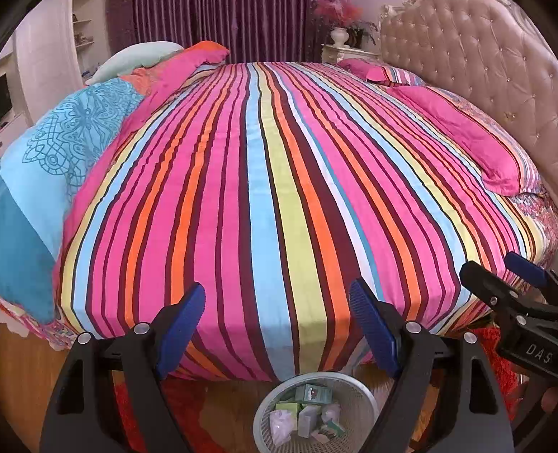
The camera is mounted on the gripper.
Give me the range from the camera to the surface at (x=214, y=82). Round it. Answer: About 76cm.
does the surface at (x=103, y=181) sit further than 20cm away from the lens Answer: Yes.
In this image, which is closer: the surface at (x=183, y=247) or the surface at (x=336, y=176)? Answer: The surface at (x=183, y=247).
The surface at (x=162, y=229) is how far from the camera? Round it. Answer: About 26cm.
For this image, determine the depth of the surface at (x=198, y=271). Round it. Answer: About 23cm.
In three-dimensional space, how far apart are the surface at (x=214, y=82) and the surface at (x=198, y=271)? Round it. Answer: About 86cm.
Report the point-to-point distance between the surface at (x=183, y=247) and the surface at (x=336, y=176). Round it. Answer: About 25cm.
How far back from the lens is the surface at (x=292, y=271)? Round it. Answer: About 23cm.
